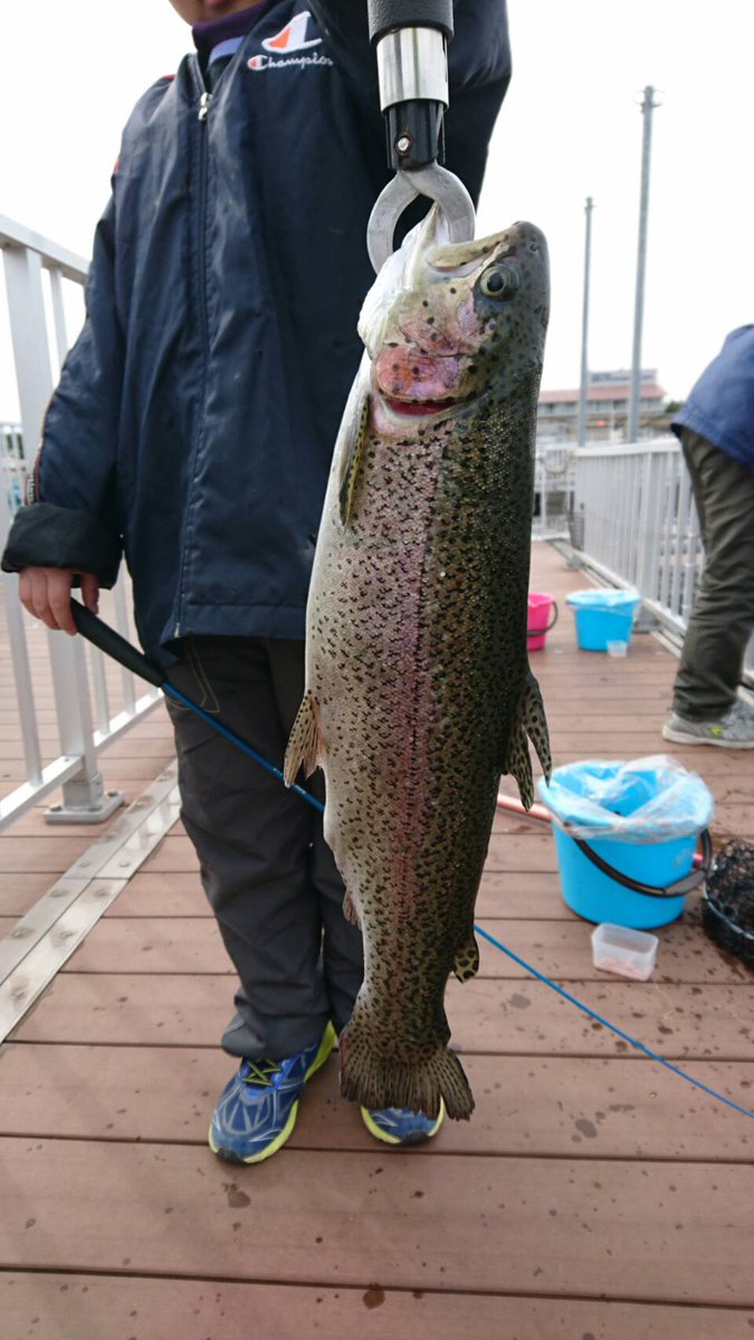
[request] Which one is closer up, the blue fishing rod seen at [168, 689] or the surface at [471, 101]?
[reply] The surface at [471, 101].
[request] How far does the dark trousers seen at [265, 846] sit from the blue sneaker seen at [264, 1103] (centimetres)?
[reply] 34.4 centimetres.
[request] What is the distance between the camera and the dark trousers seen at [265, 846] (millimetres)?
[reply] 1252 millimetres.
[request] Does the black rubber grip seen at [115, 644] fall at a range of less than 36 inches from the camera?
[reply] Nope.
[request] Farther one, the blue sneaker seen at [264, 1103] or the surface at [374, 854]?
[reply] The blue sneaker seen at [264, 1103].
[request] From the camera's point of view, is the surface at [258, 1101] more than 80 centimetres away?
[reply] Yep.
